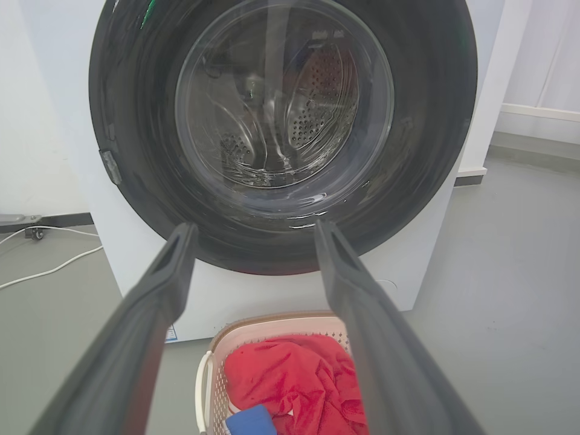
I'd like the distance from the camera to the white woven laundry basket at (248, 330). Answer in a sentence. Measured from the camera, the white woven laundry basket at (248, 330) is 52.5 cm away.
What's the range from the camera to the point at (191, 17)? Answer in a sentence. The point at (191, 17) lies at roughly 31.9 cm from the camera.
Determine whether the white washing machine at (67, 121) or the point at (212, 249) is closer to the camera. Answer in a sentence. Of the white washing machine at (67, 121) and the point at (212, 249), nearest the camera position is the white washing machine at (67, 121).
